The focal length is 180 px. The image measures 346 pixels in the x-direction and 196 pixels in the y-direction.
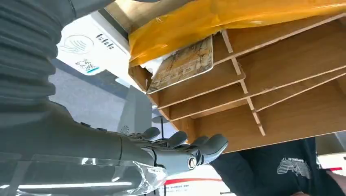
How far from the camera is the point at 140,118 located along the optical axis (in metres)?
1.370

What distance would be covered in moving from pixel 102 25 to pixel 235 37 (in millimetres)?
134

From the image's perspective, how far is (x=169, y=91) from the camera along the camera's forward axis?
20.8 centimetres

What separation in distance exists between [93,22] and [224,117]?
0.209 metres

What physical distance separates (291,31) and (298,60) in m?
0.046

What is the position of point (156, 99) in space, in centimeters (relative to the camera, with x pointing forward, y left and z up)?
(20.8, 1.9, 0.0)

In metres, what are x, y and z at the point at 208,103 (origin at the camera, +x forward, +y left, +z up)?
(0.202, -0.040, -0.005)

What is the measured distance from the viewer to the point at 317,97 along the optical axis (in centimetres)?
20.9

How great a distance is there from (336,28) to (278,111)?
105mm

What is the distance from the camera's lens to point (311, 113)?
20.6 centimetres

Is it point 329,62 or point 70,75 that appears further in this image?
point 70,75

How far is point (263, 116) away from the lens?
23.4 centimetres

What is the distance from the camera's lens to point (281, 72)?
0.170 metres

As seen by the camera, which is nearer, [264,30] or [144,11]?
[264,30]

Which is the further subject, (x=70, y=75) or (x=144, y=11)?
(x=70, y=75)

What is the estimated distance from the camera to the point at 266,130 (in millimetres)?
225

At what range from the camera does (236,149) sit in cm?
23.7
